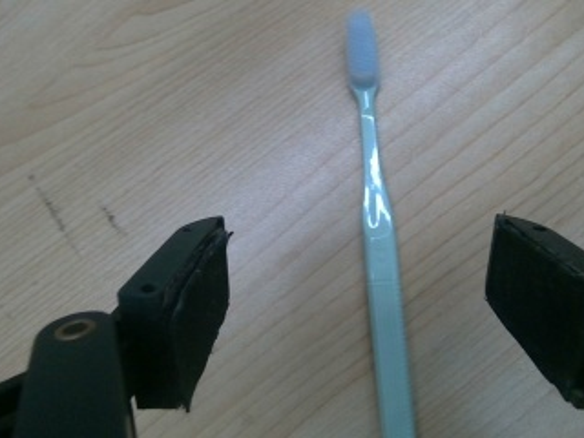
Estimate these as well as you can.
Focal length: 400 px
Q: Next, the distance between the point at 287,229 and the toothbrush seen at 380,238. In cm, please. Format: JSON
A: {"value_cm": 3.8}
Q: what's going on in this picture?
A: a pale blue toothbrush lies on a light wood-grain surface between two dark gripper fingers.
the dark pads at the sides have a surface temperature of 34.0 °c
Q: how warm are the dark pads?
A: the dark pads are at 34.0 °c.
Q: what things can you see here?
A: toothbrush, two gripper fingers, wood-grain surface
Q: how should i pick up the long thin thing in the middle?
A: gently by the handle, avoiding the bristles
